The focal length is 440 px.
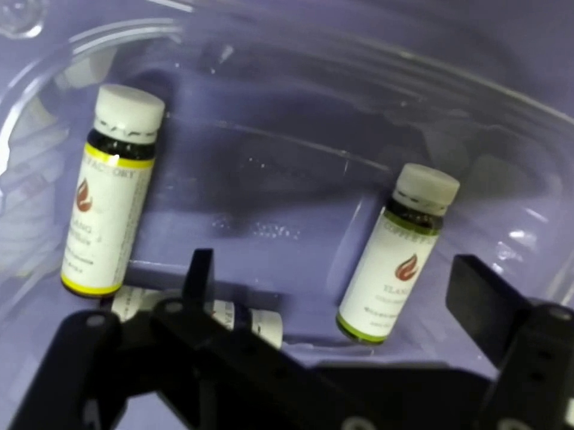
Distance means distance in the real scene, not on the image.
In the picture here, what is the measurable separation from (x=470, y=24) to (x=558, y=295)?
0.480 ft

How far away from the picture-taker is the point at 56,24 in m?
0.14

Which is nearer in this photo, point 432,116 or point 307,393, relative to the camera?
point 307,393

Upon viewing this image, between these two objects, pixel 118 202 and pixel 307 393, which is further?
pixel 118 202

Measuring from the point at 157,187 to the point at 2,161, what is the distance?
0.191ft

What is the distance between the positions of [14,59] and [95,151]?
0.04 m

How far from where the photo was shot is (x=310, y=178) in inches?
7.20

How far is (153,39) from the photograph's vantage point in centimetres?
15.0

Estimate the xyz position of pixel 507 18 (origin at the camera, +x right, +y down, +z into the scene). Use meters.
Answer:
(0.081, -0.073, 0.170)

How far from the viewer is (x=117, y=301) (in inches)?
6.93

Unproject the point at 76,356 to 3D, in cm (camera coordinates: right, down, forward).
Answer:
(-4.5, 3.0, 9.1)

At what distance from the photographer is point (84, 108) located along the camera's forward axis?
156 millimetres

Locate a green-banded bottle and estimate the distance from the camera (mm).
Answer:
(393, 263), 180 mm

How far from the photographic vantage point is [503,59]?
0.18 m

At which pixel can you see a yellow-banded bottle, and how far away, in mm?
[109, 209], 153 mm

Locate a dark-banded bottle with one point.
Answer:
[266,325]

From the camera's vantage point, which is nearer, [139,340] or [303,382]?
[303,382]

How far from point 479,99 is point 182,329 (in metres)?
0.15

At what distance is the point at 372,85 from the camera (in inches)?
6.73

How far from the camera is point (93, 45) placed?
0.485 ft

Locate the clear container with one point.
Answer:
(512, 89)
